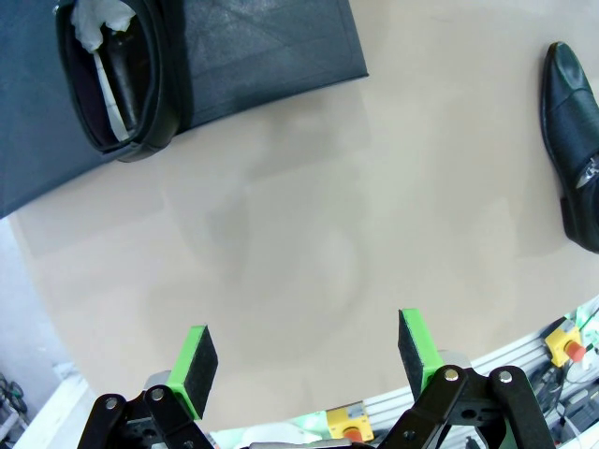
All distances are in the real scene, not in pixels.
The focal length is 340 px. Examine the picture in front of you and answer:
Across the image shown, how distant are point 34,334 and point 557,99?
221.9cm

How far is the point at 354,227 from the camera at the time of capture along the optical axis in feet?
1.183

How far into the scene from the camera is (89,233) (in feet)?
1.143

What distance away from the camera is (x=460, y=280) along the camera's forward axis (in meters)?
0.383

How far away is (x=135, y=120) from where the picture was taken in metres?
0.222

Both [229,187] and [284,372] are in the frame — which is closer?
[229,187]

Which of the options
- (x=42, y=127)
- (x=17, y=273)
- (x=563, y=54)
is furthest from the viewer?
(x=17, y=273)

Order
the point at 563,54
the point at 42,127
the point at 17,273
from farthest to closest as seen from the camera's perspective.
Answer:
1. the point at 17,273
2. the point at 563,54
3. the point at 42,127

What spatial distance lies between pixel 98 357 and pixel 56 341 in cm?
149.4

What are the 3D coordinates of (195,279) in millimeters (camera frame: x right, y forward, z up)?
(-121, 368, -55)

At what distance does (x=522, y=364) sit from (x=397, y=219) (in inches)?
21.36

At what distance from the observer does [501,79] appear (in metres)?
0.322

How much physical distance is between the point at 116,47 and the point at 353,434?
640 millimetres

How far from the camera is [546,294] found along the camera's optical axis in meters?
0.397

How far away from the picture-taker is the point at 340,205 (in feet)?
1.160

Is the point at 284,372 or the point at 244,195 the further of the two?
the point at 284,372

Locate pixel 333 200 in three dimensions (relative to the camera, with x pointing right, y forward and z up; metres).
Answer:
(0.033, 0.352, 0.031)

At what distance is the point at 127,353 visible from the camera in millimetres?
391

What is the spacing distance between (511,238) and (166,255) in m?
0.417

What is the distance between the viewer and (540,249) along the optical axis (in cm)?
37.8

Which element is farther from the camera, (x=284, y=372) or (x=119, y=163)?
(x=284, y=372)

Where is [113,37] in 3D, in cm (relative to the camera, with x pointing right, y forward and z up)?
(-14.3, 19.9, 14.6)

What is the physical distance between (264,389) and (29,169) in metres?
0.384
